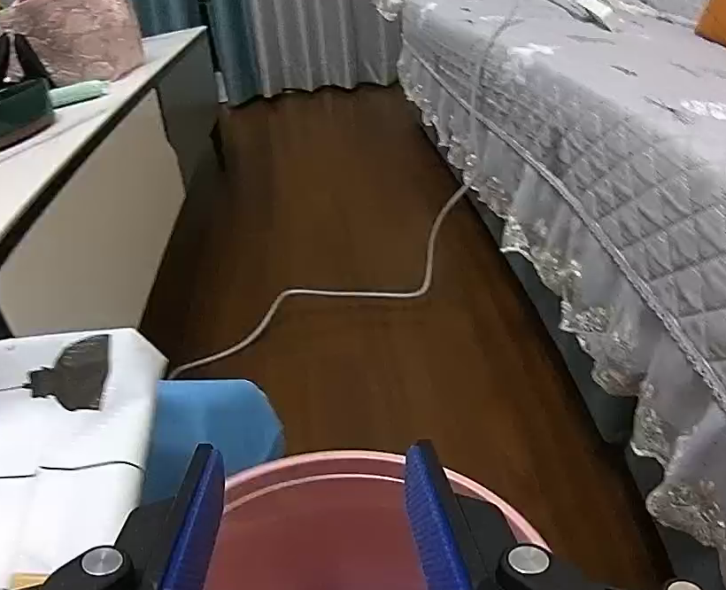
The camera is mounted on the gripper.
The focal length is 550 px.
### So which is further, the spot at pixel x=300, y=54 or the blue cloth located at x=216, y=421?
The spot at pixel x=300, y=54

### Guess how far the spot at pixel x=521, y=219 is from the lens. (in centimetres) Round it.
Around 71 cm

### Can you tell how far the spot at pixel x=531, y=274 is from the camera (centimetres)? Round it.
Around 77 cm

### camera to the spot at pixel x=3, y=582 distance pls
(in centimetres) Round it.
Around 20 cm

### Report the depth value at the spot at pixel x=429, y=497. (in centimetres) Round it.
Around 10 cm

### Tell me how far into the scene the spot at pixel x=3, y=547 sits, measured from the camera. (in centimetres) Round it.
Around 22 cm

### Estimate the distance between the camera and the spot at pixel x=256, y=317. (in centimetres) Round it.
Around 89 cm

